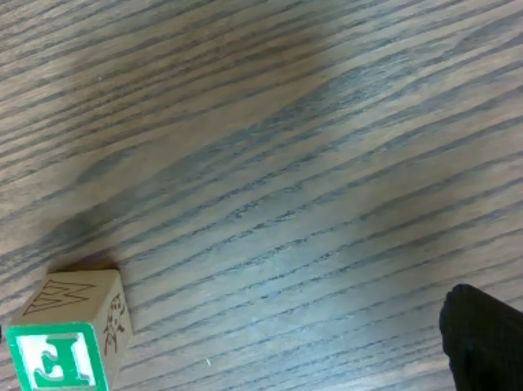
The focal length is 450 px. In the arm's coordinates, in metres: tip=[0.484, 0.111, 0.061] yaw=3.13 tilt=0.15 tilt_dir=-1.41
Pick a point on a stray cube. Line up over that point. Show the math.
Stray cube: at (67, 331)
Where the gripper would land: (235, 190)
Gap right in the picture ~ -0.052 m
Gap up in the picture ~ -0.037 m
Picture right, in the arm's axes = (cos(yaw), sin(yaw)) = (cos(3.13), sin(3.13)) = (-1.000, 0.012)
Picture up, in the arm's axes = (-sin(yaw), cos(yaw)) = (-0.012, -1.000)
Move = gap right * picture right + gap up * picture up = -0.052 * (-1.000, 0.012) + (-0.037) * (-0.012, -1.000) = (0.052, 0.036) m
New position = tip + move = (0.484, 0.111) + (0.052, 0.036) = (0.536, 0.147) m
Distance to move = sqrt(0.052**2 + 0.036**2) = 0.063 m
Lined up before moving (within 0.02 m)? 0.063 >= 0.02, so no
